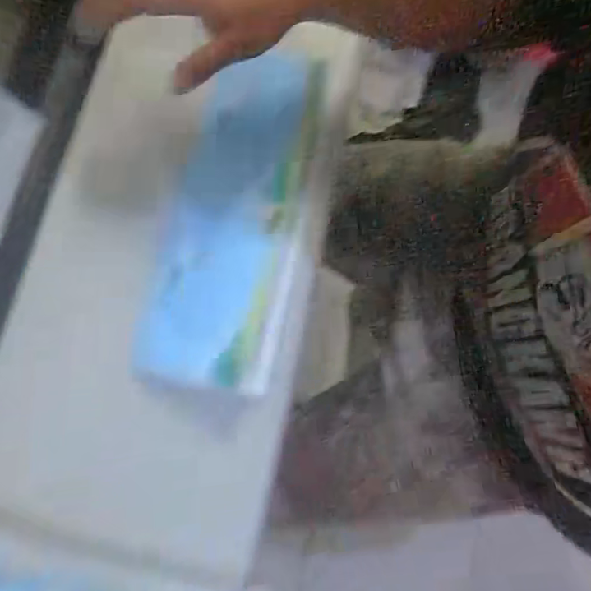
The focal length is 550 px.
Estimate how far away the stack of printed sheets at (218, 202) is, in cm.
47.9
